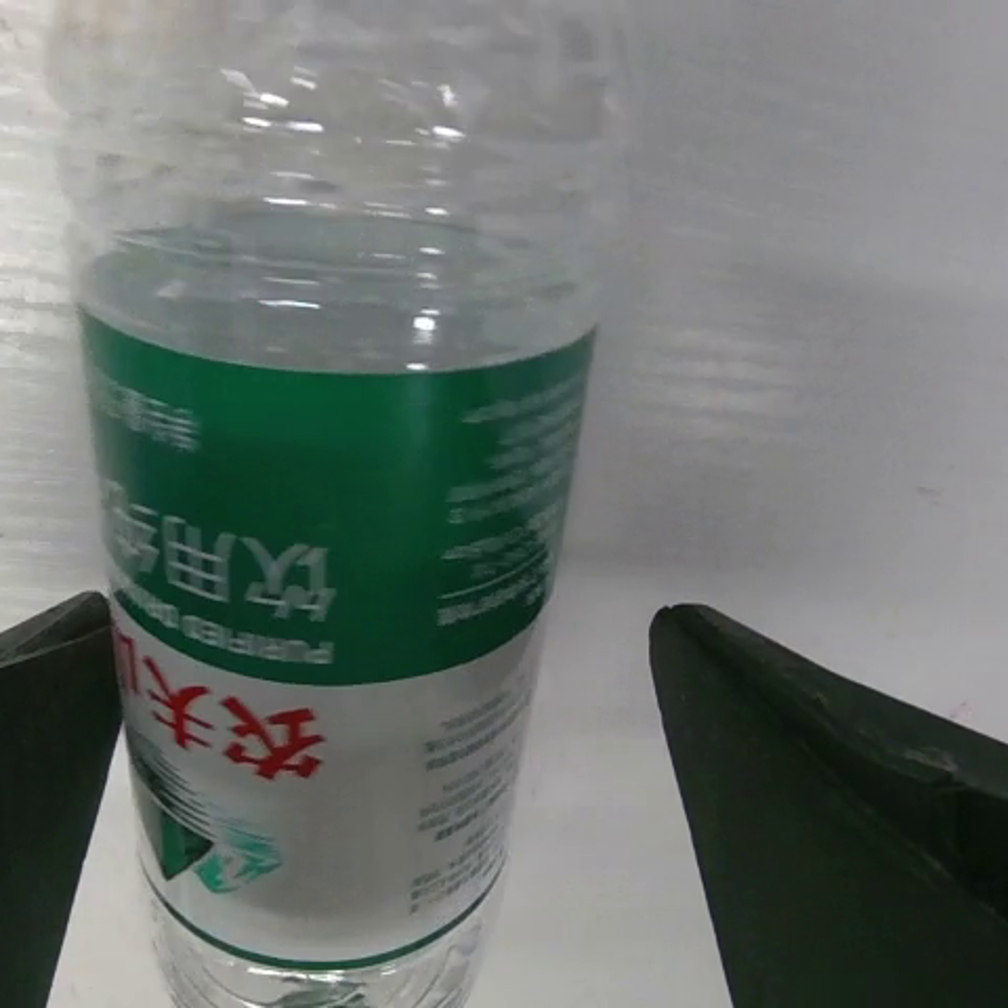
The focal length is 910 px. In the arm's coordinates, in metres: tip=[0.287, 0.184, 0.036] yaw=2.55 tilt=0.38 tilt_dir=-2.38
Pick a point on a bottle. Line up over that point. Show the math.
Bottle: at (341, 158)
Where the gripper would land: (389, 610)
Gap right in the picture ≈ -0.006 m
Gap up in the picture ≈ 0.068 m
Picture right, in the arm's axes = (cos(yaw), sin(yaw)) = (cos(2.55), sin(2.55)) = (-0.830, 0.558)
Picture up, in the arm's axes = (-sin(yaw), cos(yaw)) = (-0.558, -0.830)
Move = gap right · picture right + gap up · picture up = -0.006 · (-0.830, 0.558) + 0.068 · (-0.558, -0.830) = (-0.033, -0.060) m
Target = tip + move = (0.287, 0.184) + (-0.033, -0.060) = (0.254, 0.124) m
Distance to move = √((-0.033)² + (-0.060)²) = 0.068 m
Already lined up (within 0.02 m)? 0.068 ≥ 0.02, so no
